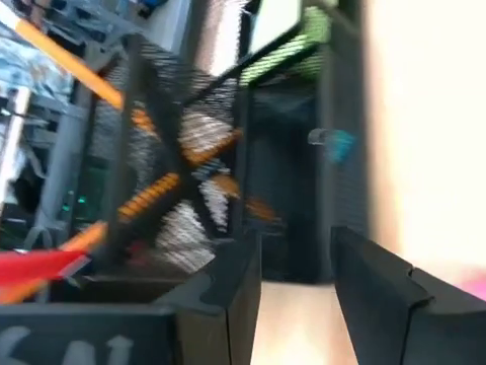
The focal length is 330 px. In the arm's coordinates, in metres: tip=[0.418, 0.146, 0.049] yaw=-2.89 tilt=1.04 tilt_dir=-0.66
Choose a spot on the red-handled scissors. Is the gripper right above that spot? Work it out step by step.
Red-handled scissors: pixel (3, 274)
Spot straight below the gripper: (379, 261)
Gap right in the image: about -0.085 m
Gap up in the image: about -0.008 m
Image right, in the arm's axes = (cos(yaw), sin(yaw)) = (cos(-2.89), sin(-2.89)) = (-0.969, -0.249)
Image up, in the arm's axes = (-sin(yaw), cos(yaw)) = (0.249, -0.969)
Move = gap right * image right + gap up * image up = -0.085 * (-0.969, -0.249) + (-0.008) * (0.249, -0.969) = (0.080, 0.029) m
Target = tip + move = (0.418, 0.146) + (0.080, 0.029) = (0.498, 0.175) m
Distance to move = sqrt(0.080^2 + 0.029^2) = 0.085 m
Lined up (within 0.02 m)? 0.085 >= 0.02, so no
